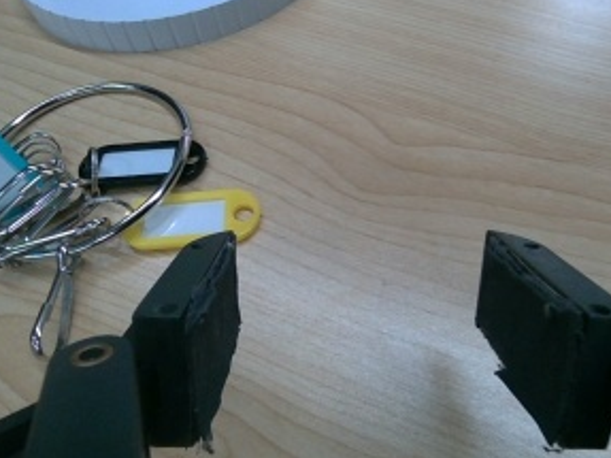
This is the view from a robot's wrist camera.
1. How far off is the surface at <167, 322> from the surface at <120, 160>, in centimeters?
roughly 13 centimeters
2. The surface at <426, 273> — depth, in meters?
roughly 0.14 meters
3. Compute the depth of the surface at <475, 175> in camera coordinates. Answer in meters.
roughly 0.16 meters
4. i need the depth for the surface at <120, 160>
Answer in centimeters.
roughly 18 centimeters
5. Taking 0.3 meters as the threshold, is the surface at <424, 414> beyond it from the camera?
no
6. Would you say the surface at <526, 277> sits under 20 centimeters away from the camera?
yes
